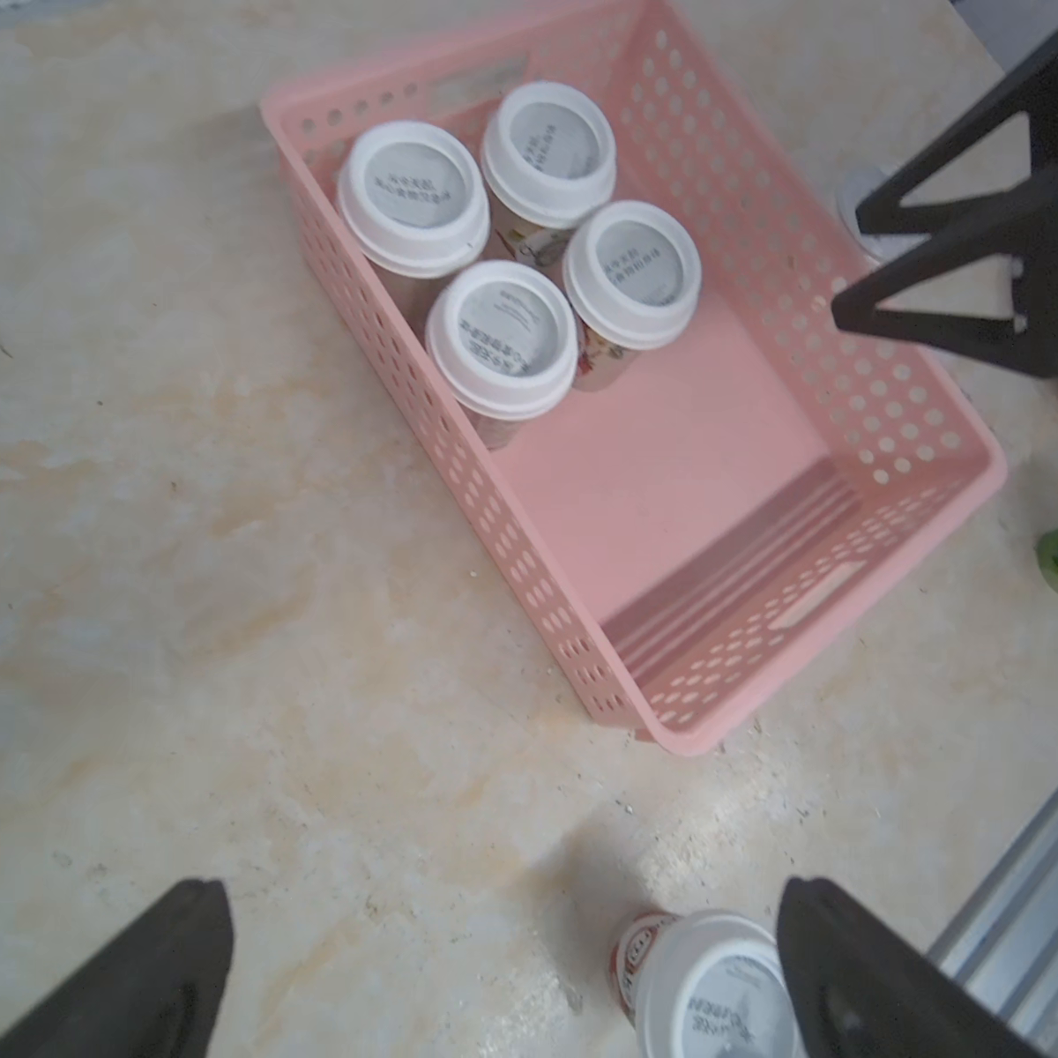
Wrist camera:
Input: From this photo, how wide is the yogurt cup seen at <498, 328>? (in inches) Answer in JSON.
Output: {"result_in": 2.7}
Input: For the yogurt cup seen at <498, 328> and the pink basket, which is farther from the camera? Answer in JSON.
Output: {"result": "pink basket"}
